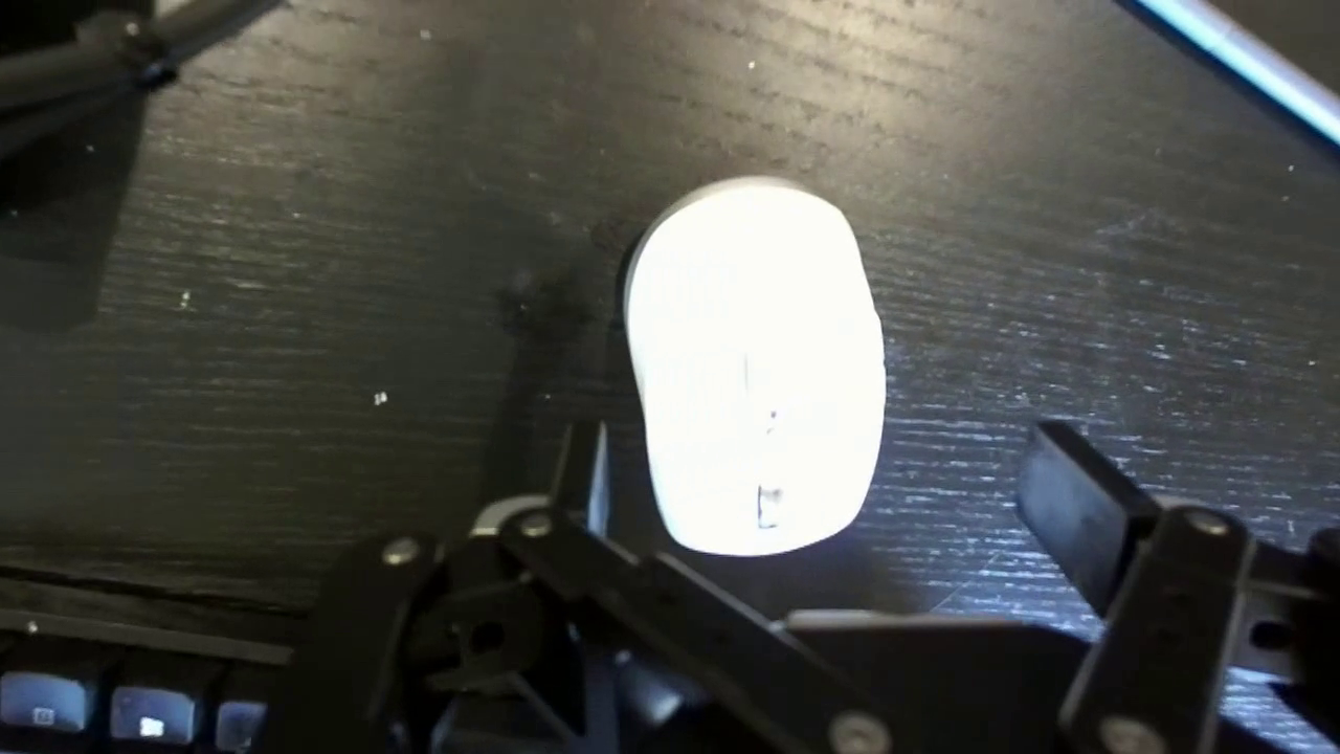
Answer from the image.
Q: Would you mind estimating how wide the white mouse is? (in centimetres) Number only.
A: 6.2
Q: What's your best estimate of how long the white mouse is? (in centimetres) Number only.
A: 9.5
Q: Find the distance between the white mouse and the camera. (in centimetres) Number only.
A: 18.5
